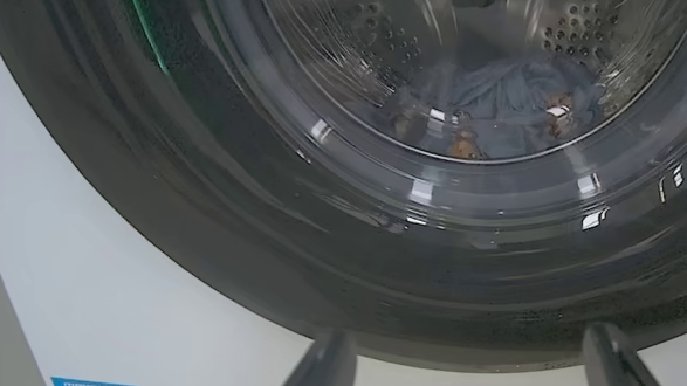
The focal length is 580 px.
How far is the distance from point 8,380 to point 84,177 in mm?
386

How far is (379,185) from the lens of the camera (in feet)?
1.169

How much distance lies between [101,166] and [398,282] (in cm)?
16.9

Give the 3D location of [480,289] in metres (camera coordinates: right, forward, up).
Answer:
(0.082, 0.337, -0.059)

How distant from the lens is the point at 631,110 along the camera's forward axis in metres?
0.314

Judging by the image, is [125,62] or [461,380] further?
[461,380]

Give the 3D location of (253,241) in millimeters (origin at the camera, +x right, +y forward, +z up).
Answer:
(-49, 344, -28)

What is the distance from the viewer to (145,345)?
43.1 cm

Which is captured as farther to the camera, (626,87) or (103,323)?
(103,323)

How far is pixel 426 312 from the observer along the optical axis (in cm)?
34.6

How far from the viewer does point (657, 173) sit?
1.011 feet

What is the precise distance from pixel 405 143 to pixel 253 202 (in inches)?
3.74

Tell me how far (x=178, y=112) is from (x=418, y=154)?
0.435ft

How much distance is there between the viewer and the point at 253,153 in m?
0.339

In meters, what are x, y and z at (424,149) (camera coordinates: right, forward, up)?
(0.049, 0.353, 0.027)

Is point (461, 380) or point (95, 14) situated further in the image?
point (461, 380)

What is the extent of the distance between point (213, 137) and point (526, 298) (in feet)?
0.653

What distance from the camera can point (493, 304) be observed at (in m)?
0.337

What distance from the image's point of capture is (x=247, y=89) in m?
0.337

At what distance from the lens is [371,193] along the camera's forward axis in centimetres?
35.5

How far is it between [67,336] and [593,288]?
358mm
